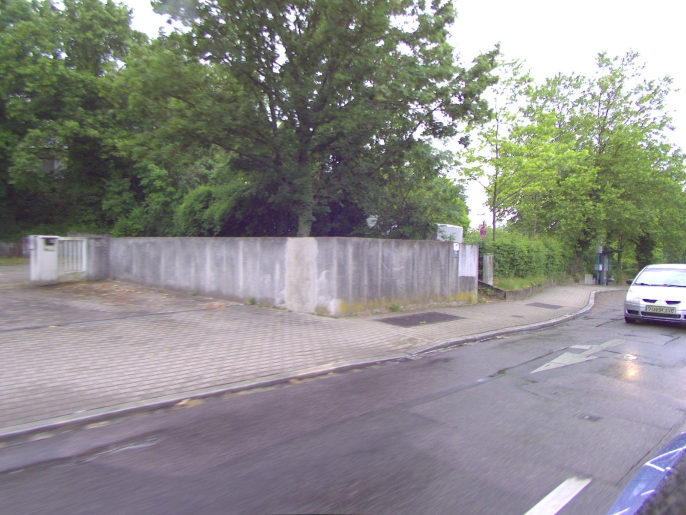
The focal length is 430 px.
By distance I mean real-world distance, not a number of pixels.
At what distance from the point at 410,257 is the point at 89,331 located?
7.49 metres

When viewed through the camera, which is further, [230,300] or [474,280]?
[474,280]

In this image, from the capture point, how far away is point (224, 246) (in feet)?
34.1

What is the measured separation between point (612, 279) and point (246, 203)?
3205cm

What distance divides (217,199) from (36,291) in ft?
34.7

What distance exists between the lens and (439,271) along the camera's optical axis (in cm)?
1212

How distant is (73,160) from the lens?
2427 cm

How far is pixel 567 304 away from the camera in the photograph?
14.1 m

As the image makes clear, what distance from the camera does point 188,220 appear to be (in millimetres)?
20010

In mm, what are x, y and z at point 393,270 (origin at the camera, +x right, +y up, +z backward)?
(1254, -318, -10782)

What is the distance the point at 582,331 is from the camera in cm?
996

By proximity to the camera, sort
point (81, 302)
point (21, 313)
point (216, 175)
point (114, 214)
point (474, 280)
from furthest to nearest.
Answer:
point (114, 214) > point (216, 175) > point (474, 280) > point (81, 302) > point (21, 313)

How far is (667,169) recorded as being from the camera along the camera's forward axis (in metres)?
28.6

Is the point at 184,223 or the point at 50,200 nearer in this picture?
the point at 184,223

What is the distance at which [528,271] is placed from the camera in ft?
65.8

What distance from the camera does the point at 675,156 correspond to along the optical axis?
97.2 feet

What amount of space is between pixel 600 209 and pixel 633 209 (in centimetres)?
210

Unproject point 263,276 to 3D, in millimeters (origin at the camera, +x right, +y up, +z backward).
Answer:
(-1906, -440, -10057)

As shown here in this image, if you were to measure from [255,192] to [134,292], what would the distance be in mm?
7495

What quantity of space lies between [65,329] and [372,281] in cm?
634

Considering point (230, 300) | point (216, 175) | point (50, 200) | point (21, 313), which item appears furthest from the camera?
point (50, 200)

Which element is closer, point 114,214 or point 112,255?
point 112,255

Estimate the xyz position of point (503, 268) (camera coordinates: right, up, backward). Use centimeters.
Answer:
(655, -40, -1789)
